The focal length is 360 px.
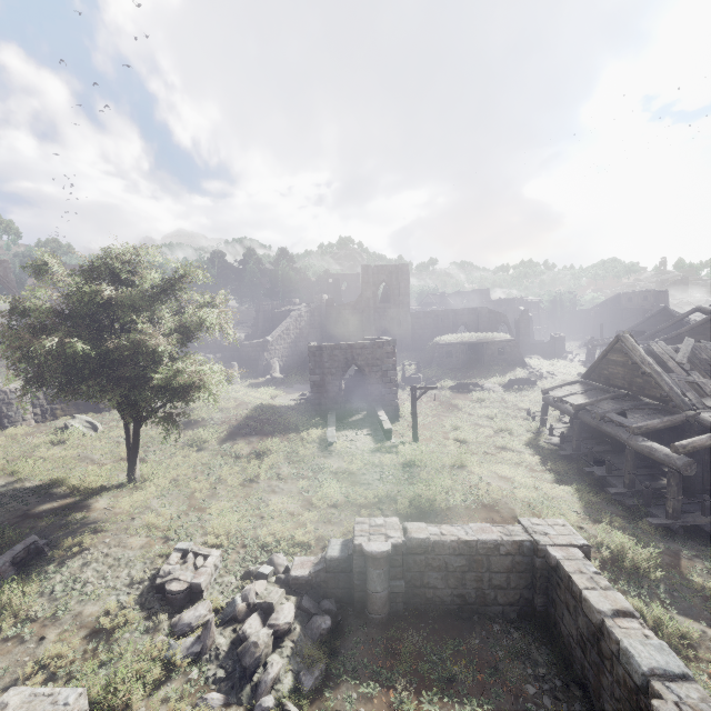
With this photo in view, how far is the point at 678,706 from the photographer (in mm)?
5199

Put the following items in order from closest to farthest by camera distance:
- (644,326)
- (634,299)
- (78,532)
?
(78,532) < (644,326) < (634,299)

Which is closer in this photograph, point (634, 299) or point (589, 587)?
point (589, 587)

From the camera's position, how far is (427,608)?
31.5 feet

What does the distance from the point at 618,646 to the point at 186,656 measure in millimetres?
8775

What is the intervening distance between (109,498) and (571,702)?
51.0 feet

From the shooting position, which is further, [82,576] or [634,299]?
[634,299]

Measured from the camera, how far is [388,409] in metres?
24.7

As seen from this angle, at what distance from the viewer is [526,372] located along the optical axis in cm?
3488

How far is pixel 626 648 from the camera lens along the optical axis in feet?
20.1

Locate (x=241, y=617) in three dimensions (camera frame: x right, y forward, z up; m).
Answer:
(-2.80, 8.73, -6.43)

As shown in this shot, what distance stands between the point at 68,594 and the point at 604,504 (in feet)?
60.2

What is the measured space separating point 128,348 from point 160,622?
807cm

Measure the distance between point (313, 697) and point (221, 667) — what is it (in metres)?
2.12

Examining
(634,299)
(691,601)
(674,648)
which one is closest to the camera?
(674,648)

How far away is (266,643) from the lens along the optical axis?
7859 mm

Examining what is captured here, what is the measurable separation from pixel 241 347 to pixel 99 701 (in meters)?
33.5

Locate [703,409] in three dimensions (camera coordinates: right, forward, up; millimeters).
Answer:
(14665, 14969, -2269)

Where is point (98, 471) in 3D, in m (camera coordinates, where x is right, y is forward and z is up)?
(-11.48, 15.88, -5.18)

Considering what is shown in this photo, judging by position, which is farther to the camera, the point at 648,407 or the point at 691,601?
the point at 648,407

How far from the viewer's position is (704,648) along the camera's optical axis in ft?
28.7

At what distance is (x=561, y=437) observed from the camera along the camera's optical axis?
821 inches

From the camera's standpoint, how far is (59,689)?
226 inches
